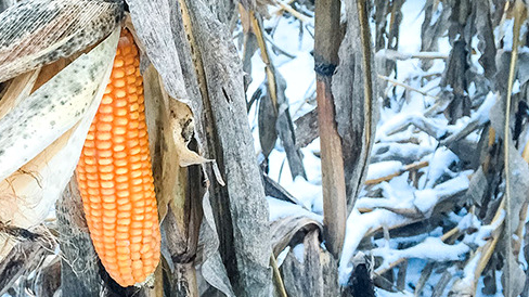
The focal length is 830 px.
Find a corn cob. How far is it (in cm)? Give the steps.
Position in the image: (121, 176)
Opposite edges: (124, 30), (124, 284)
Size in pixels = 284 − 30 = 254 px
Physical size ≈ 17.3 cm
Depth = focal length × physical size ÷ size in pixels = 830 × 17.3 ÷ 254 = 56.5 cm
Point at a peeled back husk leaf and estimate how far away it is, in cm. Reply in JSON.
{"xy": [20, 189], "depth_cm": 56.9}
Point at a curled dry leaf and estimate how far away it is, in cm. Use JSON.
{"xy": [356, 40], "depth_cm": 71.3}
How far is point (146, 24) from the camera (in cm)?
48.8
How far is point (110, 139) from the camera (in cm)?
55.6
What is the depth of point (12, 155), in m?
0.530
